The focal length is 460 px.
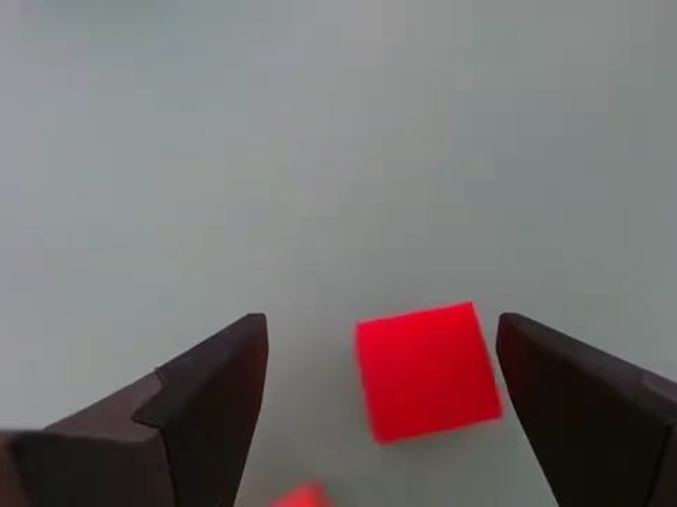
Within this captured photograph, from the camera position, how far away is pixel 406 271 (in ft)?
0.47

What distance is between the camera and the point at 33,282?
0.14m

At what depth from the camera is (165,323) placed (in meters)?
0.14

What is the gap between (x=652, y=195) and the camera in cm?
15.2

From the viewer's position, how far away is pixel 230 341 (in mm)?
89

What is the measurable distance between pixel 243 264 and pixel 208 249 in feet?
0.04

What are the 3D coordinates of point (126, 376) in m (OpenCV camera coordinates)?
(-0.063, 0.037, 0.135)

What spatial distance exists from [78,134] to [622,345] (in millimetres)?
195

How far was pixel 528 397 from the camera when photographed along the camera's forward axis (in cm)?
9.1

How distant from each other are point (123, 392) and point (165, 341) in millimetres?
72

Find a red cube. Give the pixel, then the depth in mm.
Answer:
(429, 372), 106 mm

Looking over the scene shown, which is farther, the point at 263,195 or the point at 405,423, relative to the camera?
the point at 263,195

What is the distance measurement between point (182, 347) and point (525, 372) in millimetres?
97

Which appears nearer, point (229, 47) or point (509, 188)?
point (509, 188)

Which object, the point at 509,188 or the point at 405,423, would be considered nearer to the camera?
the point at 405,423

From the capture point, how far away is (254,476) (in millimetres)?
125

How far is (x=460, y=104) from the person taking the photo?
6.50 inches

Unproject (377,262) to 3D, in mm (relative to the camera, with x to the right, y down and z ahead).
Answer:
(12, 3, 146)
